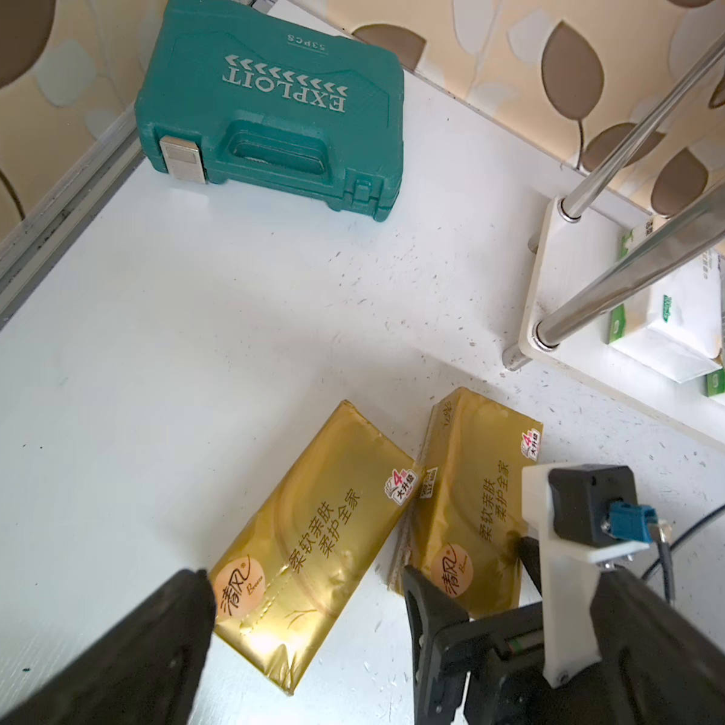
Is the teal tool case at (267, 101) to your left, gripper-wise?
Yep.
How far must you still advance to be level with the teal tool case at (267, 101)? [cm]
39.1
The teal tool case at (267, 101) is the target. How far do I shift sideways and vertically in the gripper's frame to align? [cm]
13.1 left / 12.2 up
